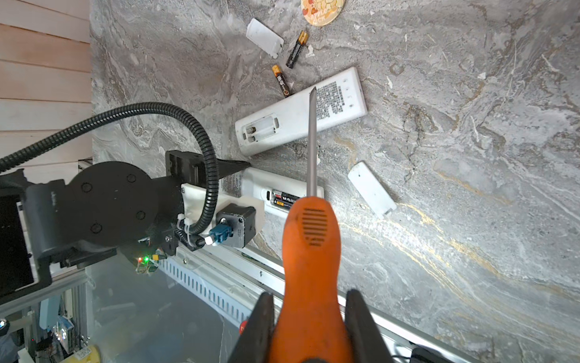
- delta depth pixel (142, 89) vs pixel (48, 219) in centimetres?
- 32.9 centimetres
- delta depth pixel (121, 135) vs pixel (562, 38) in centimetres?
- 39.1 centimetres
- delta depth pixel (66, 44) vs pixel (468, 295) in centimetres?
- 36.5 centimetres
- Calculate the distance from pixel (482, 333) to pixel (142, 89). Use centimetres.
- 60.9 centimetres
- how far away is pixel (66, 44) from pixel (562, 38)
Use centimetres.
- 87.7 centimetres
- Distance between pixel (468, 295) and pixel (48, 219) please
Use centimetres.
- 34.5 centimetres
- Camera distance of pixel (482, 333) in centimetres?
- 25.7 centimetres
